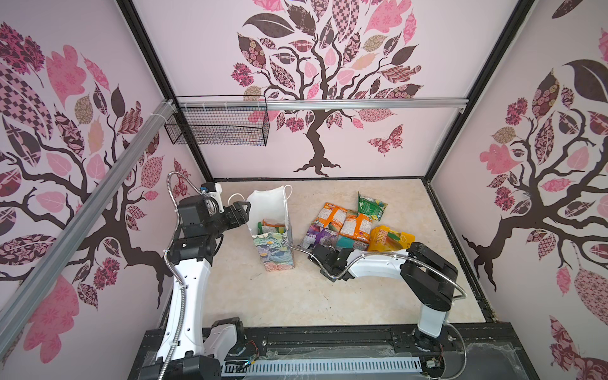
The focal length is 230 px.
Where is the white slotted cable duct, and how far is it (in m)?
(408, 364), 0.721 m
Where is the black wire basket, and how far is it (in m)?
(249, 127), 0.830 m
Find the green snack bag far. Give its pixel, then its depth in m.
(374, 208), 1.057 m
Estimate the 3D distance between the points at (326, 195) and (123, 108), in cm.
84.1
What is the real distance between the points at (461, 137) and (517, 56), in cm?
33.2
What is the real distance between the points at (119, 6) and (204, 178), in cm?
69.8
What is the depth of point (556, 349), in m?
0.647
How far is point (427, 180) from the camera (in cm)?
126.6
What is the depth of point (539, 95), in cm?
67.7
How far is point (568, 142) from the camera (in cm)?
60.2
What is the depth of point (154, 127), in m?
0.791
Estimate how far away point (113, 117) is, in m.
0.657
